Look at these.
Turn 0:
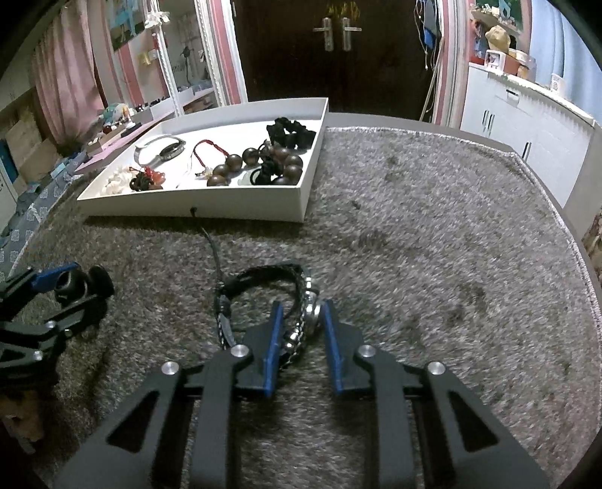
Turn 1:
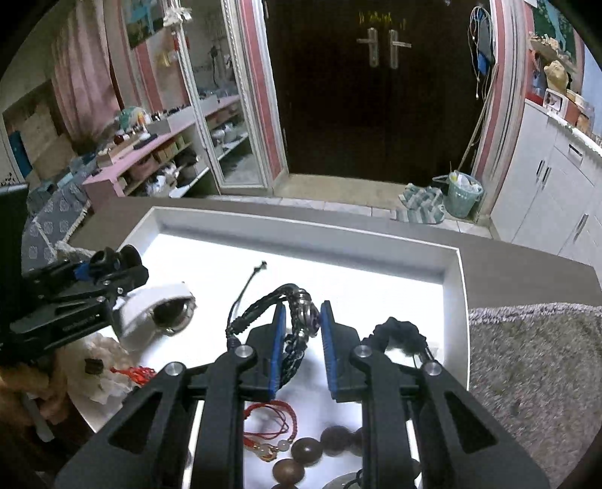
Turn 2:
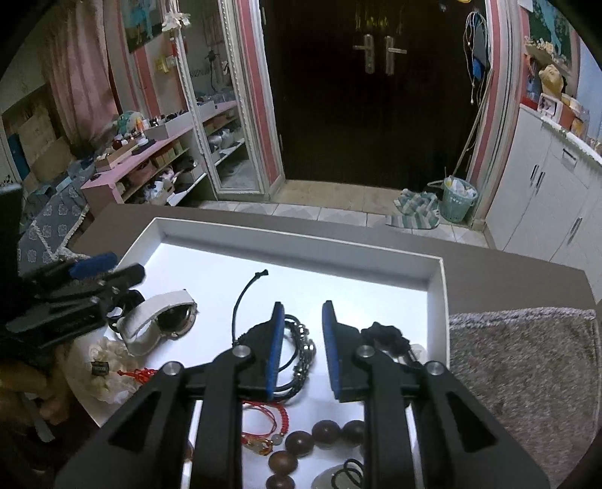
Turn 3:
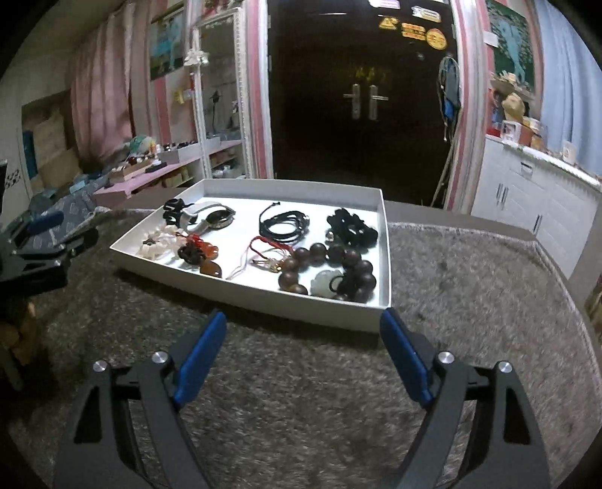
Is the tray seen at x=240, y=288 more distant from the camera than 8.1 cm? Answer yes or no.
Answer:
Yes
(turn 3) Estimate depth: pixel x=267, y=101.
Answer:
Approximately 151.4 cm
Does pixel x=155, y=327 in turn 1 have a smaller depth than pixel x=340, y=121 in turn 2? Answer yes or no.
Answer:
Yes
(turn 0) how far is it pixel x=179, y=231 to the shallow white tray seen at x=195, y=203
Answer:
Approximately 3.1 cm
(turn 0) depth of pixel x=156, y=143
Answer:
Approximately 35.6 cm
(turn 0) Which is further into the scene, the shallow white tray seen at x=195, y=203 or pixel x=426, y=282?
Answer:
The shallow white tray seen at x=195, y=203
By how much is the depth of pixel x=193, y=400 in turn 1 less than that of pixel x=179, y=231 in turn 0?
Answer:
12.3 cm
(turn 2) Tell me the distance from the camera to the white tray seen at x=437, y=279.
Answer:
Approximately 17.8 cm
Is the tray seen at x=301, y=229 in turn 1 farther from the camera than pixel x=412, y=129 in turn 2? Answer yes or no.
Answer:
No
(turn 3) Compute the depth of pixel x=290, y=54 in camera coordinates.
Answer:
Approximately 130.1 cm
